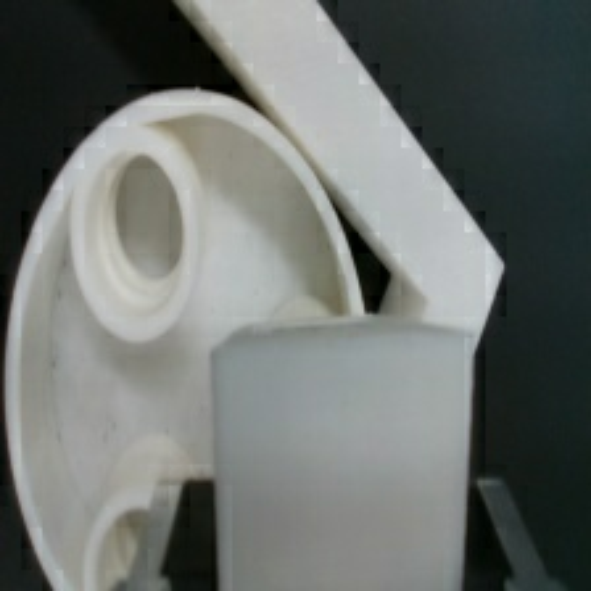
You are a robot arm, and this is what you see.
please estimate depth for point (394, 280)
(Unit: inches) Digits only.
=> 6.0
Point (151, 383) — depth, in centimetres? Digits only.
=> 14.0
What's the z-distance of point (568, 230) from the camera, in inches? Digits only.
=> 6.8
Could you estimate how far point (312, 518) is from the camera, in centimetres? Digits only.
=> 6.6
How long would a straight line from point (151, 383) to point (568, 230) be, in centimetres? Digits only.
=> 16.6
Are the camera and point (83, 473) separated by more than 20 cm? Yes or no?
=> No.
